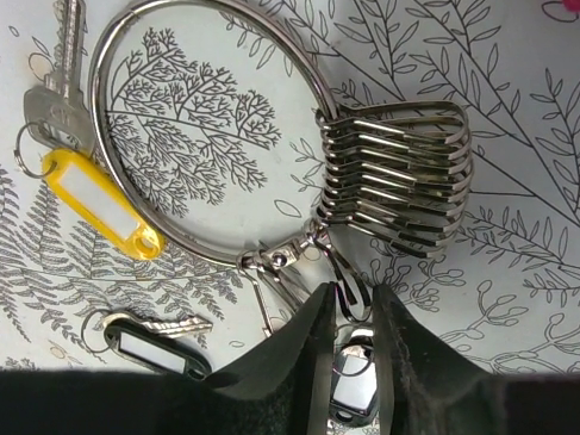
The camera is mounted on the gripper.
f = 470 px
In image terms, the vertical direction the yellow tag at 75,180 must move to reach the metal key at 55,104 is up.
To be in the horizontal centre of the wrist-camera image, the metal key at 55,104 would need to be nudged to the right.
